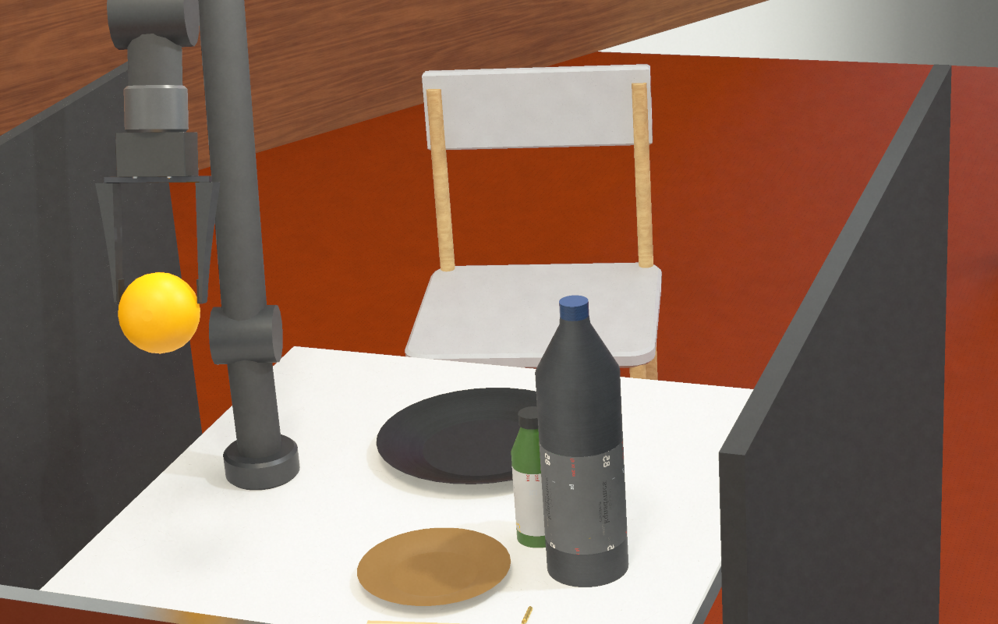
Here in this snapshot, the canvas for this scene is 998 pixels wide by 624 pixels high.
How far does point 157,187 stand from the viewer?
279.6cm

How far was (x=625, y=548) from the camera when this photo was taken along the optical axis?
222.8 centimetres

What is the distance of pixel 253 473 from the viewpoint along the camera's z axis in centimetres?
245.1

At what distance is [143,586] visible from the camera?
227.4 cm

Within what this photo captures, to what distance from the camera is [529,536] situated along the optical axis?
2294 mm

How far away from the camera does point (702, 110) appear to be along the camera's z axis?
628.4cm

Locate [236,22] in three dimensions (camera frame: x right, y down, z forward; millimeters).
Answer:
(-293, -324, 2339)

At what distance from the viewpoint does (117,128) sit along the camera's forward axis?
2.685 meters

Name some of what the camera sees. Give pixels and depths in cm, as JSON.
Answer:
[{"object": "bottle", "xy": [582, 453], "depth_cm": 215.1}]

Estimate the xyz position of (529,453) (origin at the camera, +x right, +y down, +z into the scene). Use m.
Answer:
(0.032, 0.153, 2.256)

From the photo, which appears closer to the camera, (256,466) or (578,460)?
(578,460)

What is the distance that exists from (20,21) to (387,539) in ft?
11.893

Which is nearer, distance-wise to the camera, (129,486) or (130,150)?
(130,150)

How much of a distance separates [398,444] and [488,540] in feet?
0.888

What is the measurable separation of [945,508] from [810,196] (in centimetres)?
172.0

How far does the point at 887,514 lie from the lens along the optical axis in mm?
2211

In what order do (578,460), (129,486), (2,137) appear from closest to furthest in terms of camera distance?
(578,460) < (2,137) < (129,486)

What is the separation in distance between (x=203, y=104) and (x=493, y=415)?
11.817ft
